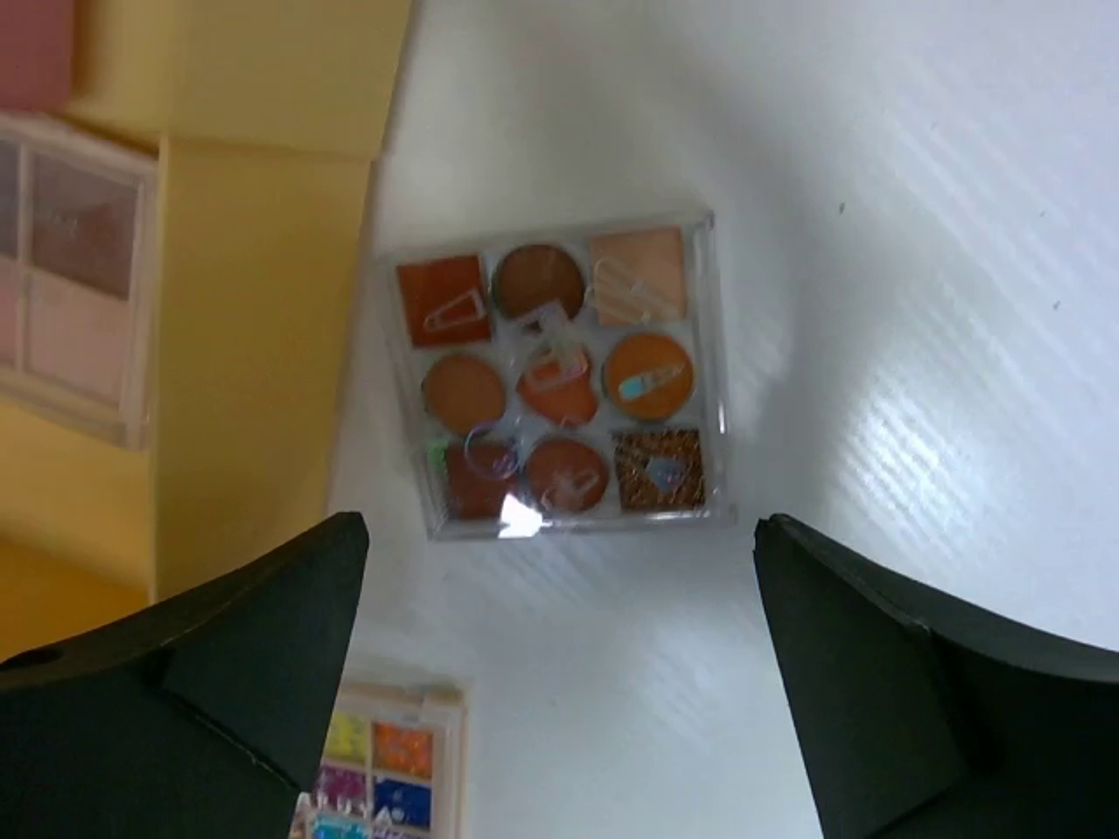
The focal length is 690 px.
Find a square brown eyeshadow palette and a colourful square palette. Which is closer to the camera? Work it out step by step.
Square brown eyeshadow palette: pixel (556, 353), depth ~ 14.8 cm
Colourful square palette: pixel (390, 773), depth ~ 19.2 cm
Compare the depths: 14.8 < 19.2
Closer to the camera: square brown eyeshadow palette
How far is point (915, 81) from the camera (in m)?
0.124
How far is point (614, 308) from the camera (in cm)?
14.3
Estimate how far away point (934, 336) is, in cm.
13.7
